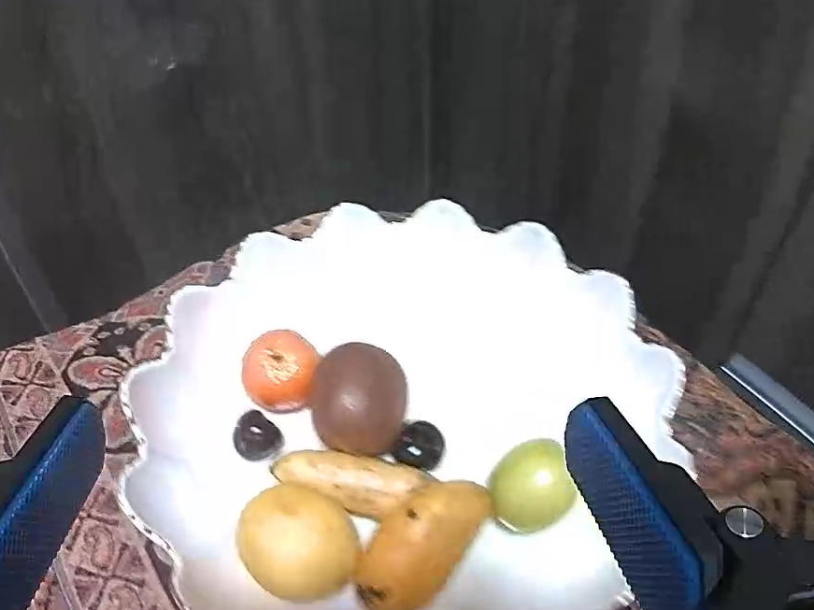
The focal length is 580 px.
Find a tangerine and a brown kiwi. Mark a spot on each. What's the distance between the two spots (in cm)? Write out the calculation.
Tangerine: pixel (280, 371), depth ≈ 31.0 cm
Brown kiwi: pixel (360, 397), depth ≈ 27.8 cm
Offset across the image ≈ 4.3 cm
Depth offset = 31.0 - 27.8 = 3.2 cm
Distance = √(offset across the image² + depth offset²) = √(4.3² + 3.2²) = 5.4 cm
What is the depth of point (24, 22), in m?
0.339
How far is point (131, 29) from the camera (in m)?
0.388
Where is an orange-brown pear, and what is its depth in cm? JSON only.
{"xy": [420, 547], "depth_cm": 21.6}
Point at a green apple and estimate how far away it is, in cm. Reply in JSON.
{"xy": [532, 483], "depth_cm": 23.8}
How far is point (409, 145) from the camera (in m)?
0.618
